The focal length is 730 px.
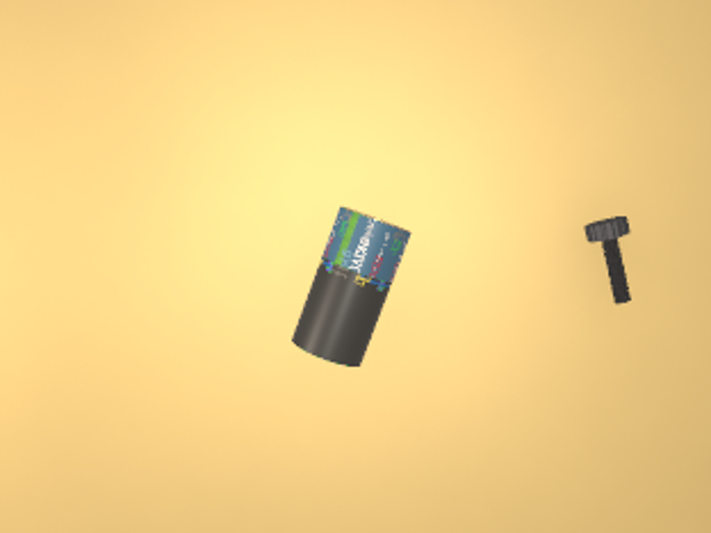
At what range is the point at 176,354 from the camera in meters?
0.268

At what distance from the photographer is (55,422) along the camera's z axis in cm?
27.0

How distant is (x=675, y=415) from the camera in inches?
10.67

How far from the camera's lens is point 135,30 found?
0.257 m

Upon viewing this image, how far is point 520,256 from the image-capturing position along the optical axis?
10.44 inches

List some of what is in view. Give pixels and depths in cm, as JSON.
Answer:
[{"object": "bolt", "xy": [611, 251], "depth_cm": 25.6}, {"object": "battery", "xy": [349, 288], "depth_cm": 24.0}]

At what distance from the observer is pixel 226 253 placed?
26.4cm

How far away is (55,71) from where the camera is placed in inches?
10.16
